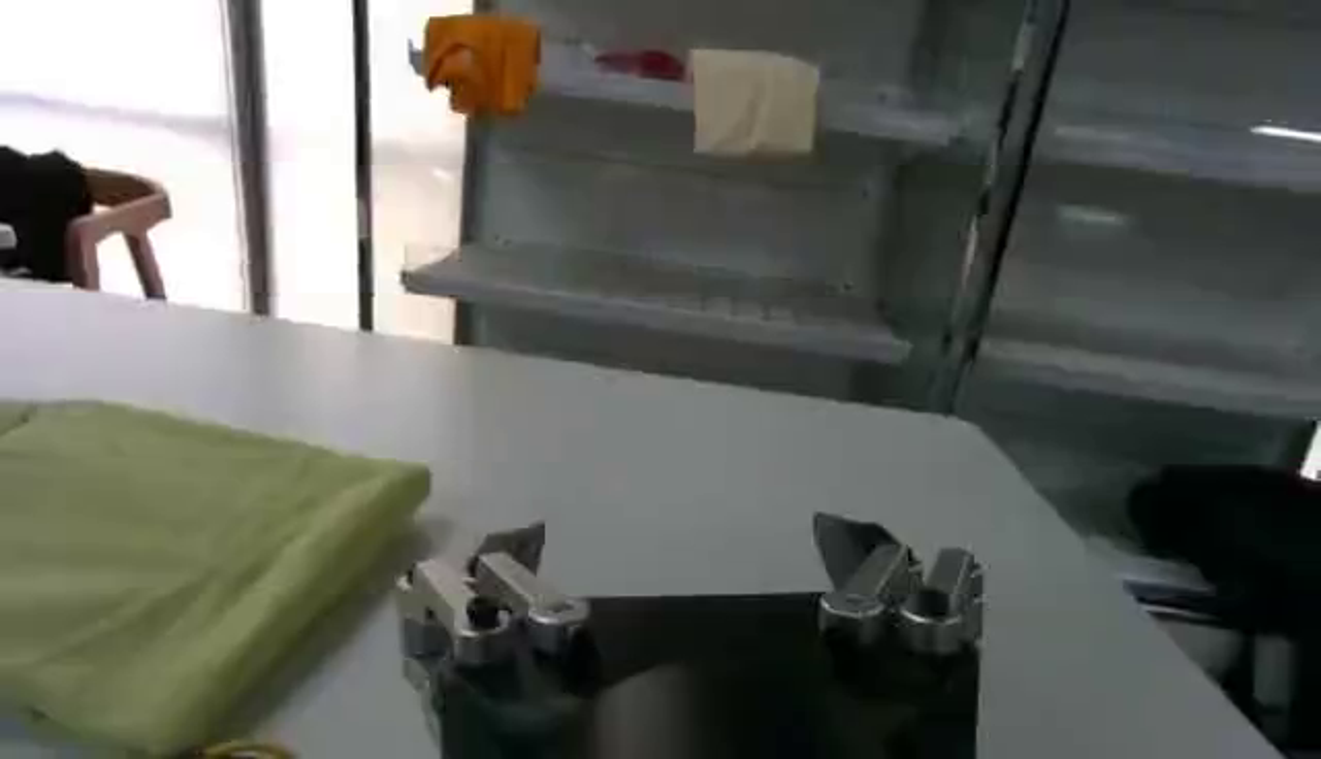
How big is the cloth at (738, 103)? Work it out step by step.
True size: about 19.1 cm
Edge pixels: (694, 103), (816, 103)
Size in the image = 816 - 694 = 122 px
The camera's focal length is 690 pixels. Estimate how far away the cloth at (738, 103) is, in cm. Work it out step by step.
Depth = focal length * true size / size in the image = 690 * 19.1 / 122 = 108.0 cm
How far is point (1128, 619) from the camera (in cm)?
37.8
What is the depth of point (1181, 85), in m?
1.31
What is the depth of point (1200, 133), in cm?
129.8
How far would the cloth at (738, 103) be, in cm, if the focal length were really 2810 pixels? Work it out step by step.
Depth = focal length * true size / size in the image = 2810 * 19.1 / 122 = 439.9 cm
